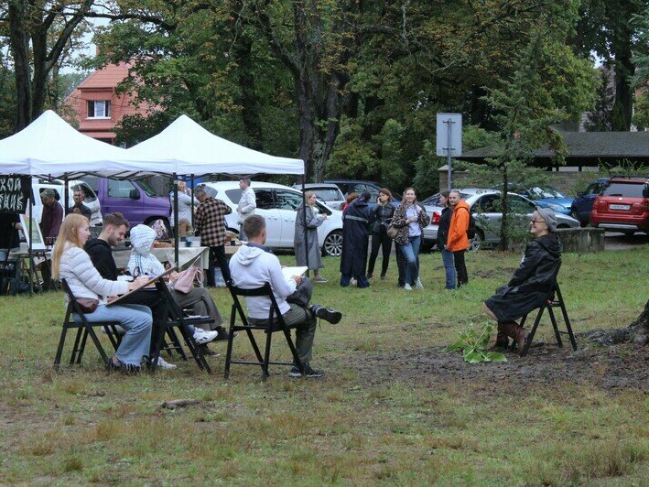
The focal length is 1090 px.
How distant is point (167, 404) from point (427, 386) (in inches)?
82.6

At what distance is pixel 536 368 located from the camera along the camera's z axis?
9251 mm

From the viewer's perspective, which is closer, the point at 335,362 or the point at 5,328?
the point at 335,362

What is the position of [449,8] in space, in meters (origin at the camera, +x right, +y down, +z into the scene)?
(3.79, -7.10, 33.25)

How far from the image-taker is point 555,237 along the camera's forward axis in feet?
33.8

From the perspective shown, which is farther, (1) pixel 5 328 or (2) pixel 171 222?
(2) pixel 171 222

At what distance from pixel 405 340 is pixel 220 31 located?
76.4 ft

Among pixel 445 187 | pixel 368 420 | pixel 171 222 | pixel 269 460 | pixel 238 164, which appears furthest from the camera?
pixel 445 187

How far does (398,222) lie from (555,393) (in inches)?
375

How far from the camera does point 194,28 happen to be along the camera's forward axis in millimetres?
29049

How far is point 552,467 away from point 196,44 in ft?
110

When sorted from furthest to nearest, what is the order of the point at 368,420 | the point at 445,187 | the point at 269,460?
the point at 445,187, the point at 368,420, the point at 269,460

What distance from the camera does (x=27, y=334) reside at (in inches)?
483

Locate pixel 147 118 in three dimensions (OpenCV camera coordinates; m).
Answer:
(-8.14, -5.76, 50.17)

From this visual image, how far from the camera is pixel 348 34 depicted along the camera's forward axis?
2782 centimetres

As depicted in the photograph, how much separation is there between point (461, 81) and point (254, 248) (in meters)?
29.1

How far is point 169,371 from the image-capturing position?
9496 millimetres

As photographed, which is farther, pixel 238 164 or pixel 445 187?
pixel 445 187

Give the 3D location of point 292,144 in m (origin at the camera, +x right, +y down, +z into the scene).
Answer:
(-1.33, -4.13, 45.45)

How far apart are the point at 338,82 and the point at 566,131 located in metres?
24.1

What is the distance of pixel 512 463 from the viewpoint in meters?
6.00

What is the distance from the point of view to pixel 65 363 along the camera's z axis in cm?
986

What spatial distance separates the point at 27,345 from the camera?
1122 centimetres
